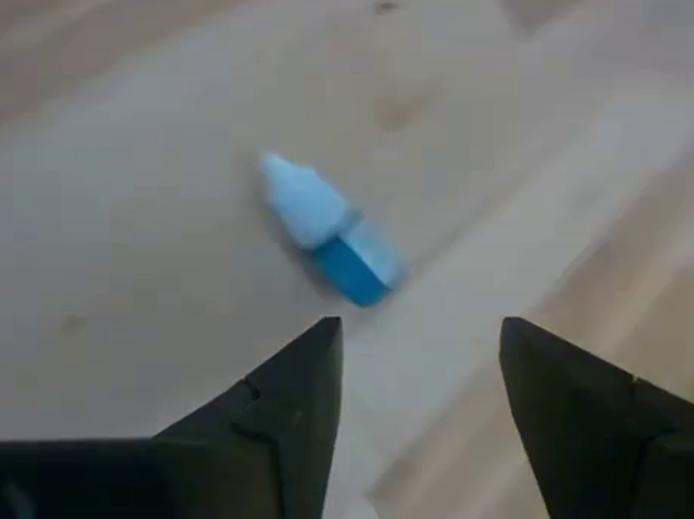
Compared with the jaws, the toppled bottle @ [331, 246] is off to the left.
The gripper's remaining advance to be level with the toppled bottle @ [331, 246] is 3.1 centimetres.
